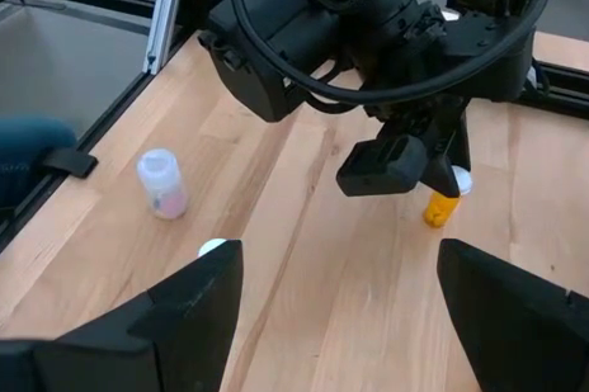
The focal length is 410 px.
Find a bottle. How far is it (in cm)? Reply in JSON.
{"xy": [159, 170], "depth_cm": 33.0}
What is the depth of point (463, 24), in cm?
25.5
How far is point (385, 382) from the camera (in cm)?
29.5
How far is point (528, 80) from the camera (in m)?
0.486
